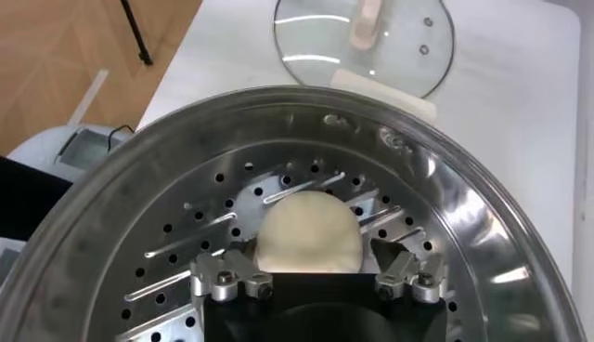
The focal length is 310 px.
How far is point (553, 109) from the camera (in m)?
0.46
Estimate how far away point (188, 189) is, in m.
0.24
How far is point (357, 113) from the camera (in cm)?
20.2
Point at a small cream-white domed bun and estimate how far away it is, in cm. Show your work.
Location: (307, 232)
Opposite edges: (258, 231), (360, 231)
Size in pixels = 360 - 258 = 102 px
Physical size: about 7.0 cm
Distance from the camera = focal length * physical size / size in pixels = 310 * 7.0 / 102 = 21.3 cm
